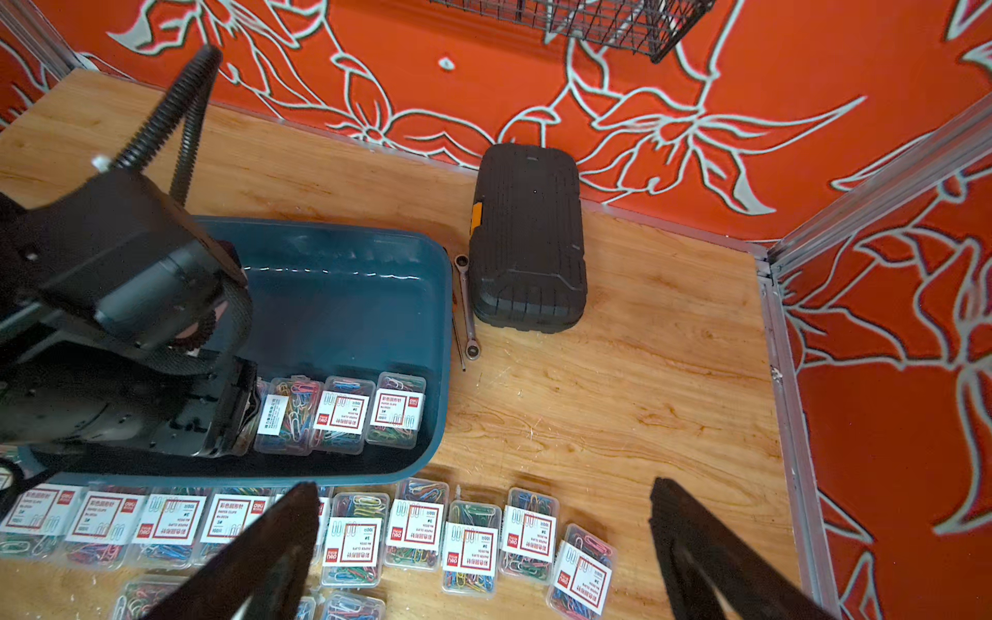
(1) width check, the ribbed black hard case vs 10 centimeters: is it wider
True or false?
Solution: true
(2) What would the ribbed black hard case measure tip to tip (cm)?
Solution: 25.1
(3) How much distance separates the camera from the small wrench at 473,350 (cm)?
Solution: 43.3
